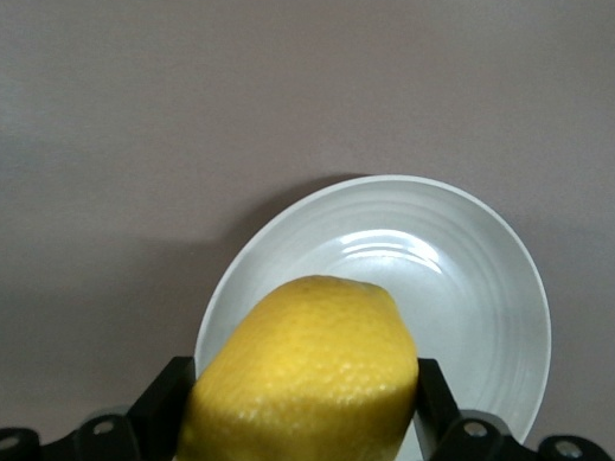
> quick check: the yellow lemon at pixel [305, 388] or the beige plate at pixel [485, 280] closer to cam?
yellow lemon
> Which is closer: the surface at [179, 453], the surface at [134, 174]?
surface at [179, 453]
> checking depth order, the surface at [211, 229] or the surface at [93, 422] nearer the camera?
surface at [93, 422]
> What is the distance between the camera and the surface at [435, 341]? Answer in m. Just the number.
0.263
